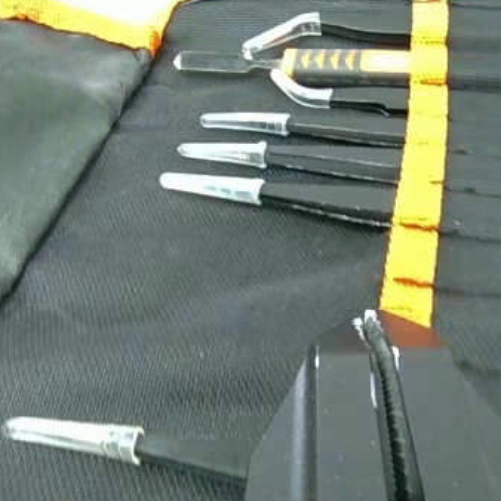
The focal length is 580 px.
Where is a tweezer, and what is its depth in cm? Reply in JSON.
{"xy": [384, 27], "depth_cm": 17.0}
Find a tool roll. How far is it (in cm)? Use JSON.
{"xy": [24, 274], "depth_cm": 13.1}
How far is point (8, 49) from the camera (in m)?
0.166
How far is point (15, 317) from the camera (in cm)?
12.2
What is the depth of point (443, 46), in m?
0.163
